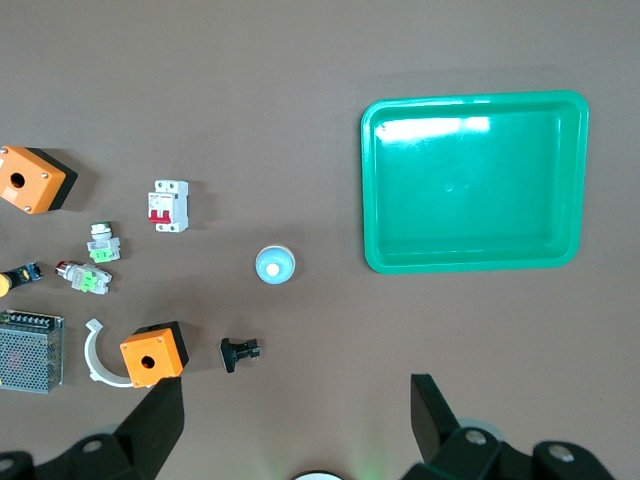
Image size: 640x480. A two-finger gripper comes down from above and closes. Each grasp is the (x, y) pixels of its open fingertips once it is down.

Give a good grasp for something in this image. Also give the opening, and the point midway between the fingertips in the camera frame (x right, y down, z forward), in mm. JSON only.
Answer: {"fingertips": [[254, 250], [297, 275]], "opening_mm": 82, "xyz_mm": [-75, 35, 632]}

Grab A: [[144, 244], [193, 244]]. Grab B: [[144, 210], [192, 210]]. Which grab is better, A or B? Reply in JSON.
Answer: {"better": "B", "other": "misses"}

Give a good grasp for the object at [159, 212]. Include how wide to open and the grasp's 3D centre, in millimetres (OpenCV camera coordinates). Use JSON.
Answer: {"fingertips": [[144, 205], [192, 207]], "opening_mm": 74, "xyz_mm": [-234, -53, 588]}

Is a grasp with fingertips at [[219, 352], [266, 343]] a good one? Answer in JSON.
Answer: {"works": true}

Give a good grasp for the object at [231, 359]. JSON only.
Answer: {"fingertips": [[239, 338], [247, 360]]}

